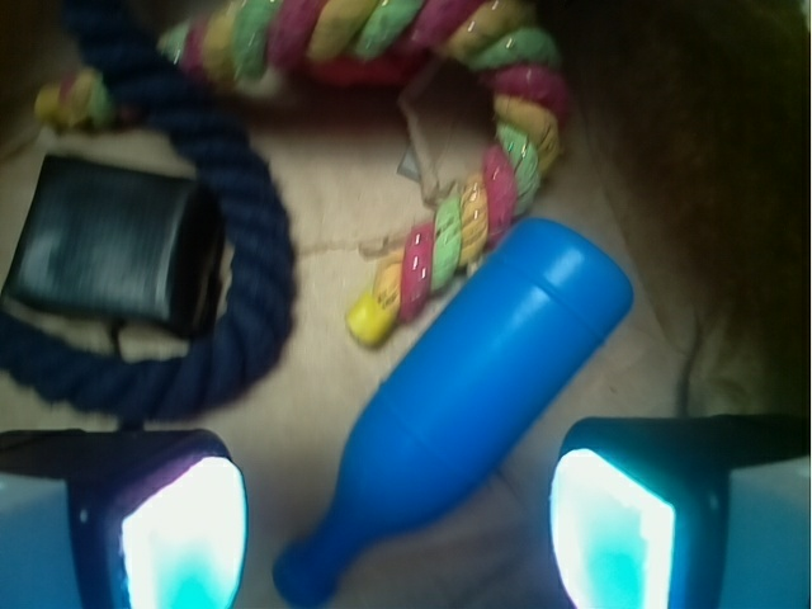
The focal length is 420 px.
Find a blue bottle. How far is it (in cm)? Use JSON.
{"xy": [548, 297], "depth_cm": 8.4}
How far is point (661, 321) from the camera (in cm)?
11.1
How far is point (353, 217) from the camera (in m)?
0.118
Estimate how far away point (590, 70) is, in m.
0.113
